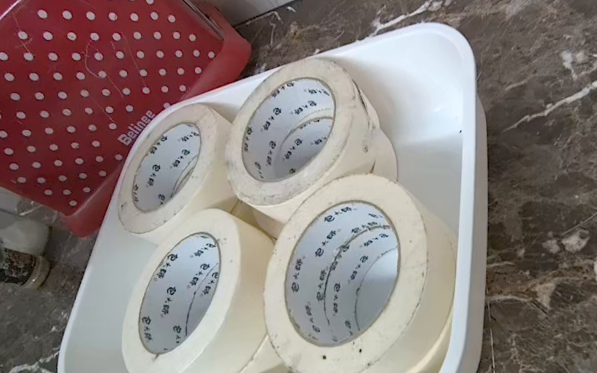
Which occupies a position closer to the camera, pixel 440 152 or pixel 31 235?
pixel 440 152

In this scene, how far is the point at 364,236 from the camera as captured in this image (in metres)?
0.313

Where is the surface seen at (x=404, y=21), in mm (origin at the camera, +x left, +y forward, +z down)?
(-104, 431, -149)

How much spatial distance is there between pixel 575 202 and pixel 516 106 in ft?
0.291

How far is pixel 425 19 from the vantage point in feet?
1.355

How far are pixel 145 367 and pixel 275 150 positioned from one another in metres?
0.177

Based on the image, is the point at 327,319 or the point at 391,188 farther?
the point at 327,319

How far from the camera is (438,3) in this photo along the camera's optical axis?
16.15 inches

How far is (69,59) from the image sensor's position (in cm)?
49.3

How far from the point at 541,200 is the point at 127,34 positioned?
1.350ft

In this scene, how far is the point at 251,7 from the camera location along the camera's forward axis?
64.5 centimetres

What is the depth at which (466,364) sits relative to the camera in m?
0.210

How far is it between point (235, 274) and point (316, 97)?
143mm

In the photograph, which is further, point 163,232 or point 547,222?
point 163,232

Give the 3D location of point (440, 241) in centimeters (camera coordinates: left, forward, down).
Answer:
(-7.8, 23.6, 2.8)

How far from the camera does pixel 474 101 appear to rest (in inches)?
9.88

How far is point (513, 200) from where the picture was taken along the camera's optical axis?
283mm
